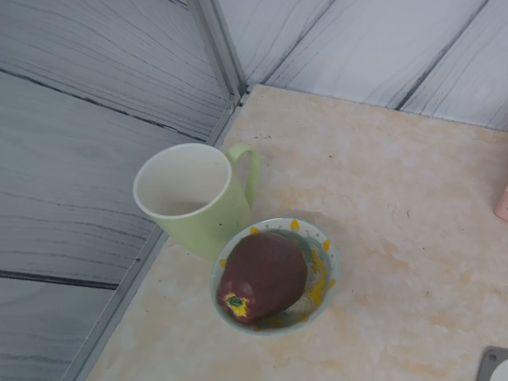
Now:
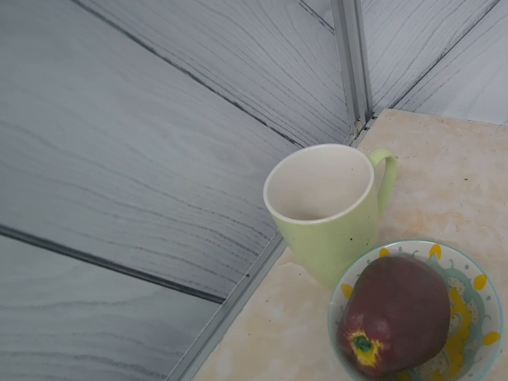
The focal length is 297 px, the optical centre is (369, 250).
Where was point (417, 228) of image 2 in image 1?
[291, 203]
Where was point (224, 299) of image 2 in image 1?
[117, 285]
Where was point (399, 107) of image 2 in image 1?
[271, 83]
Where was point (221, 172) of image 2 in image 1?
[88, 167]
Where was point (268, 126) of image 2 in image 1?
[133, 113]
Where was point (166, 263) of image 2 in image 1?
[45, 262]
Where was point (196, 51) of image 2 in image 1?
[31, 48]
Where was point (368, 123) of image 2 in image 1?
[243, 98]
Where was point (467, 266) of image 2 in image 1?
[317, 234]
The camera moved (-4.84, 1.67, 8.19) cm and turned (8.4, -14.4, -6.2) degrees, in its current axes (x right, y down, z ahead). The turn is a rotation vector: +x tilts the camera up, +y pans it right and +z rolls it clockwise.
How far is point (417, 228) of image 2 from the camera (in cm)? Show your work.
Match in image 1: (291, 203)
Lens distortion: small
Without the rotation = (291, 203) rotated by (-8.4, 14.4, 6.2) degrees = (371, 244)
Parallax in x = 371 − 417 = -46 px
Pixels from centre = 371 − 369 = 2 px
Depth = (focal length × move right − pixels from centre × move ahead) ÷ parallax = (297 × (-4.84) − 2 × 8.19) ÷ (-46) = (-1437.48 − 16.38) ÷ (-46) = -1453.86 ÷ (-46) = 31.6 cm
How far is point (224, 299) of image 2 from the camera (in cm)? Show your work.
Match in image 1: (117, 285)
Lens distortion: small
Without the rotation = (117, 285) rotated by (-8.4, 14.4, 6.2) degrees = (217, 301)
Parallax in x = 217 − 224 = -7 px, too small to triangulate
Depth by eye ≈ 33.9 cm
